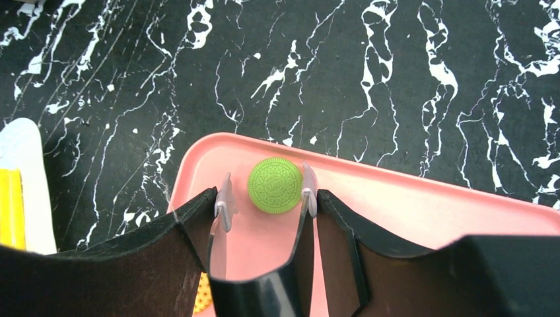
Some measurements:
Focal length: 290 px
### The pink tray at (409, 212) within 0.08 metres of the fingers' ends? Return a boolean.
False

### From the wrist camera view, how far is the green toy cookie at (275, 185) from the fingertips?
Distance from the claw tips to the green toy cookie at (275, 185) is estimated at 7.5 centimetres.

